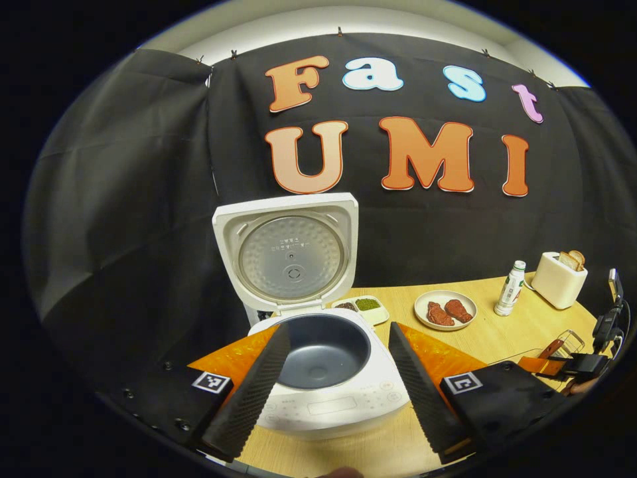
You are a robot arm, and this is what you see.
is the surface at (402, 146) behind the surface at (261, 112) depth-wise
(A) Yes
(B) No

B

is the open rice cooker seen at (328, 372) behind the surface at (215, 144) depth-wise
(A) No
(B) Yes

A

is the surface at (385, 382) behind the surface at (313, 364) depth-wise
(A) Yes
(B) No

B

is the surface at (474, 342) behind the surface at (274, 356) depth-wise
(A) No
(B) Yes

B

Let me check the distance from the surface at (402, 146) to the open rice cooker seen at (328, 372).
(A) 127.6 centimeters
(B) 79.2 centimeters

B

